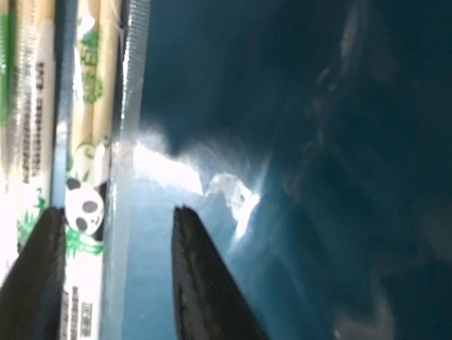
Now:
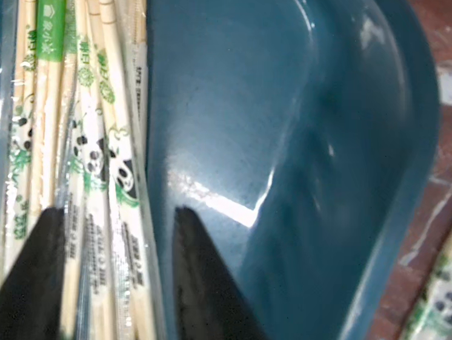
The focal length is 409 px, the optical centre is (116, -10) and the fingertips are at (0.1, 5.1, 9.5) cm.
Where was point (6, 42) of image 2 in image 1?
out of view
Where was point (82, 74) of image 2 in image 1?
out of view
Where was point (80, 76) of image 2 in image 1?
out of view
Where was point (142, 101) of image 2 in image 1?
[44, 118]
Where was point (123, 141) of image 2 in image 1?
[15, 188]
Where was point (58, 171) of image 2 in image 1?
out of view
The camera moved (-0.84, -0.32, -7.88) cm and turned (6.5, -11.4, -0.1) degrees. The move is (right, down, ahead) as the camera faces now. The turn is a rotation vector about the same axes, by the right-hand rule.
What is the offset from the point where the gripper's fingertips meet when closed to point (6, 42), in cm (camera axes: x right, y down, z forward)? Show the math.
Match in image 1: out of view, so can't triangulate
Estimated depth ≈ 19.5 cm
Right of the camera ≈ -5.2 cm
Down from the camera ≈ 2.3 cm
From the fingertips = (right, down, depth) - fingertips = (-5.2, 2.3, 19.5) - (0.1, 5.1, 9.5) = (-5.3, -2.8, 10.0) cm
Would closing now pinch that exact spot? no
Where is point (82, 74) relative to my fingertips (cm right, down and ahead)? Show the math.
Match in image 1: out of view, so can't triangulate
Estimated depth ≈ 17.7 cm
Right of the camera ≈ -1.5 cm
Down from the camera ≈ 3.4 cm
From the fingertips = (right, down, depth) - fingertips = (-1.5, 3.4, 17.7) - (0.1, 5.1, 9.5) = (-1.6, -1.7, 8.2) cm
Would closing now pinch that exact spot? no
